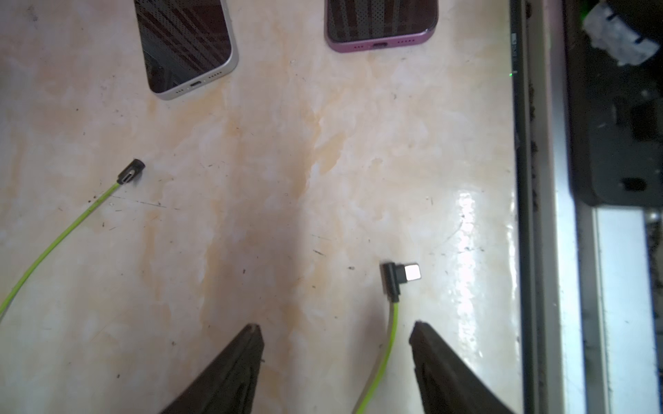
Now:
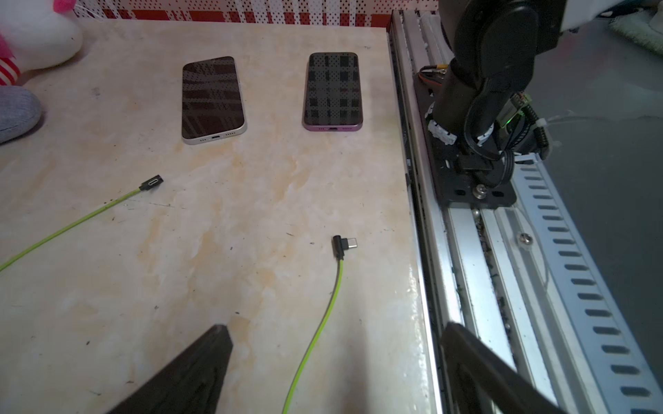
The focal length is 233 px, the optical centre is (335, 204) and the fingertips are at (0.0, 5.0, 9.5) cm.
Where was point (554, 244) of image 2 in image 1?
out of view
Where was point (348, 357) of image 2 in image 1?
out of view
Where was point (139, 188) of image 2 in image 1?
[118, 182]
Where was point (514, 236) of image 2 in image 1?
out of view
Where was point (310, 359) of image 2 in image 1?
out of view
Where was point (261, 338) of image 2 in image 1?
[294, 395]
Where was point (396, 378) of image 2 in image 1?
out of view
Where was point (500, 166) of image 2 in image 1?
out of view
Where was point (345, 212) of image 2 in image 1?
[401, 215]
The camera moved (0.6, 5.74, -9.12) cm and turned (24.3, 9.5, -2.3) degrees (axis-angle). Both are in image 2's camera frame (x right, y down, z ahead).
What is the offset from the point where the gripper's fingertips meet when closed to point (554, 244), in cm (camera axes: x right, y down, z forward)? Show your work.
In image 1: out of view, so can't triangulate
Depth by eye ≈ 19.9 cm
Right of the camera ≈ 18.8 cm
Down from the camera ≈ 3.2 cm
Offset = (right, down, depth) - fingertips = (18.8, 3.2, 19.9) - (0.0, 5.0, 9.5) = (18.8, -1.8, 10.4) cm
If I closed now, would that point be between the fingertips? no
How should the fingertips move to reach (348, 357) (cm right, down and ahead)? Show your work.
In image 1: out of view, so can't triangulate
Depth by eye ≈ 16.0 cm
Right of the camera ≈ 0.9 cm
Down from the camera ≈ 9.9 cm
Offset = (right, down, depth) - fingertips = (0.9, 9.9, 16.0) - (0.0, 5.0, 9.5) = (0.9, 4.9, 6.5) cm
If I closed now, would that point be between the fingertips? no
